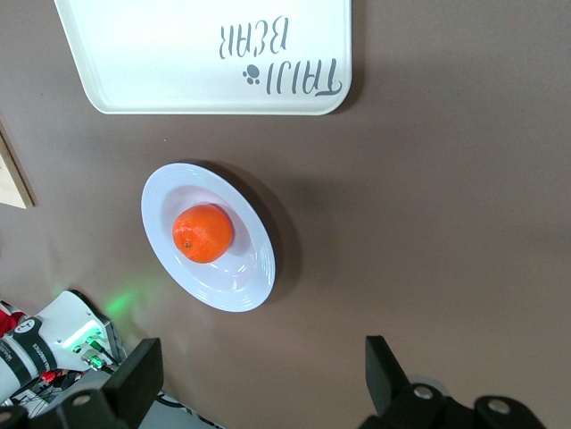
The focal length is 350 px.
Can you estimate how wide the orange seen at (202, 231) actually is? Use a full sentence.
The true width of the orange seen at (202, 231) is 71 mm.
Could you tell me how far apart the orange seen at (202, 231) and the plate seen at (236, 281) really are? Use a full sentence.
The orange seen at (202, 231) and the plate seen at (236, 281) are 97 mm apart.
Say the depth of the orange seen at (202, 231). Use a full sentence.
The distance from the camera to the orange seen at (202, 231) is 412 mm.
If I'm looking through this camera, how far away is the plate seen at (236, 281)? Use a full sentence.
Seen from the camera, the plate seen at (236, 281) lies at a depth of 470 mm.
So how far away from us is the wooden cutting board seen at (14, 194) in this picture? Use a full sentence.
Seen from the camera, the wooden cutting board seen at (14, 194) lies at a depth of 720 mm.
